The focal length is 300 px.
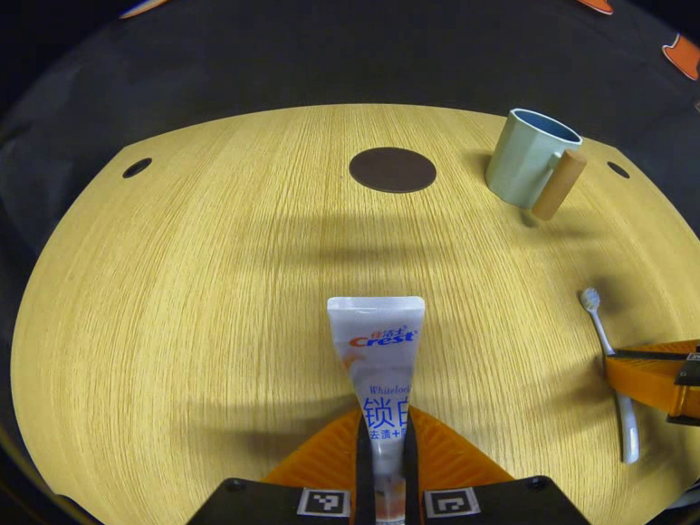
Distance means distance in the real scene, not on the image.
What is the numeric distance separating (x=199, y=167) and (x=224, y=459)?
1.107ft

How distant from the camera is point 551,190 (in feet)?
0.634

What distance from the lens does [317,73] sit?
0.332 m

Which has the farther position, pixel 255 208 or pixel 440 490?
pixel 255 208

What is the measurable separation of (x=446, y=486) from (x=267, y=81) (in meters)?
0.496

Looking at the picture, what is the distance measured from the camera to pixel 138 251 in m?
0.230

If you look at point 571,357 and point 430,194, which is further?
point 430,194

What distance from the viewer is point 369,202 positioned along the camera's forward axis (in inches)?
9.91

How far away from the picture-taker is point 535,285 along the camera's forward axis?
0.196 m

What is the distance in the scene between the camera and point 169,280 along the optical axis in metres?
0.207

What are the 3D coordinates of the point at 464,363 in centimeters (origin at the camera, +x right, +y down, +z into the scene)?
(7.1, 7.2, 16.2)

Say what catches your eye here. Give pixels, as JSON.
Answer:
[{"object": "toothpaste", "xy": [379, 364]}]

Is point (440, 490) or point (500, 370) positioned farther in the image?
point (500, 370)

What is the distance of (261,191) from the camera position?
0.267 metres

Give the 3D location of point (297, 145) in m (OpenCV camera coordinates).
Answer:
(-0.066, -0.160, 0.319)

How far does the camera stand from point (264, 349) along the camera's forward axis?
17.1cm

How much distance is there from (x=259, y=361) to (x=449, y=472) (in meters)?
0.134

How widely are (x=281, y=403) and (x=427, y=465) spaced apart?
104 mm
